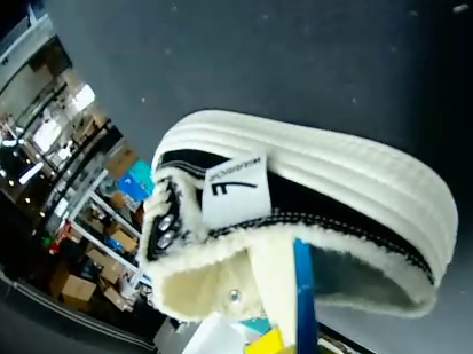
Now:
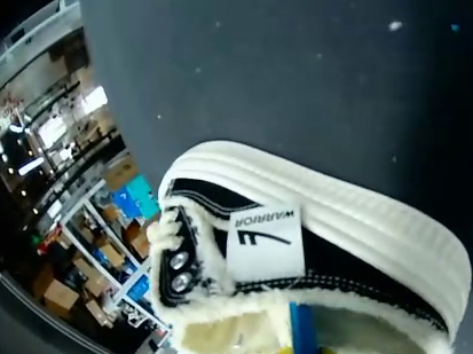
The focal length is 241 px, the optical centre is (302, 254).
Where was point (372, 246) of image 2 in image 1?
[341, 184]
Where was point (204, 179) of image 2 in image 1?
[186, 147]
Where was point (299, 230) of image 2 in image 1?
[265, 174]
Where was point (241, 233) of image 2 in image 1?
[214, 185]
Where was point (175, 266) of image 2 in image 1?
[162, 228]
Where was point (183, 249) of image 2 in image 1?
[170, 212]
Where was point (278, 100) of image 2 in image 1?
[241, 62]
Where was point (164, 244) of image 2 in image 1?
[155, 212]
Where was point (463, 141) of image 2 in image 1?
[416, 69]
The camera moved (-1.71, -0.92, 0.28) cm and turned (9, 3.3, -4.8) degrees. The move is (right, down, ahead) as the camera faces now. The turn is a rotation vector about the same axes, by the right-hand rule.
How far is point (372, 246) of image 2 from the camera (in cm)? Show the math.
Same point in image 1: (341, 184)
Lens distortion: small
Without the rotation = (341, 184) rotated by (-9, -3.3, 4.8) degrees = (330, 227)
Shift in x = 330 - 372 = -42 px
Pixels from centre = 330 - 302 = 28 px
Depth = (focal length × move right - pixels from centre × move ahead) / shift = (241 × (-1.71) - 28 × 0.28) / (-42) = (-412.11 - 7.84) / (-42) = -419.95 / (-42) = 10.0 cm
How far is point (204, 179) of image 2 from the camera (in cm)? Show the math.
Same point in image 1: (186, 147)
Lens distortion: too large to triangulate
Estimated depth ≈ 13.8 cm
